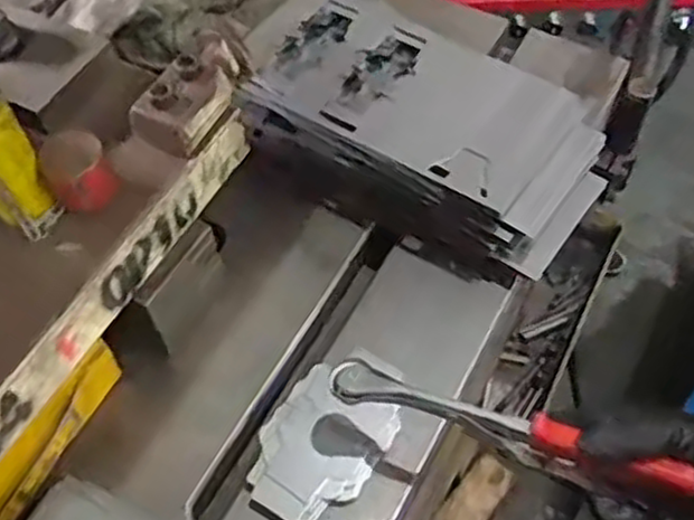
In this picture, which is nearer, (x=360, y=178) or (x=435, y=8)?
(x=360, y=178)

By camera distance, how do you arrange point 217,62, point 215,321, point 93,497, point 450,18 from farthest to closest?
point 450,18, point 215,321, point 217,62, point 93,497

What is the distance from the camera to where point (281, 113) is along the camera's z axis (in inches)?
26.55

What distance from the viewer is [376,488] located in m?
0.556

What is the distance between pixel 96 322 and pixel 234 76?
0.199 metres

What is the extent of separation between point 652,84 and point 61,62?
53.5 centimetres

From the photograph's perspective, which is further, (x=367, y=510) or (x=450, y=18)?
(x=450, y=18)

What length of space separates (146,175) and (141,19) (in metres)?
0.287

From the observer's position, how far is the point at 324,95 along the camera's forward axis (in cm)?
67.0

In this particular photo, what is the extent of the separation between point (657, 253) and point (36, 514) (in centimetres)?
168.6

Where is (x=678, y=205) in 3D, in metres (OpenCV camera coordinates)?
(0.802, -0.132, 1.900)

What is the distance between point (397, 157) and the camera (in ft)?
2.017

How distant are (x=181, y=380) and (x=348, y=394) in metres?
0.169

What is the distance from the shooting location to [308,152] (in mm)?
672

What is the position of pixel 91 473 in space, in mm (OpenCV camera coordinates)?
(-177, 148, 576)

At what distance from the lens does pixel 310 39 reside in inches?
28.98

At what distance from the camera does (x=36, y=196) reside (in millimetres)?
514

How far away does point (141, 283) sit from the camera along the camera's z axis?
557 millimetres

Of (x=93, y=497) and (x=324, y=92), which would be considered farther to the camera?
(x=324, y=92)

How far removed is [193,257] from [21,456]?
0.559ft

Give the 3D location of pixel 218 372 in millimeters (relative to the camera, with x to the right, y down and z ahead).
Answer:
(-98, 86, 625)

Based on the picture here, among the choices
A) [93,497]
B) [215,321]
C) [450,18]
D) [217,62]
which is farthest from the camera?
[450,18]

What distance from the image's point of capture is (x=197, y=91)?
1.798ft
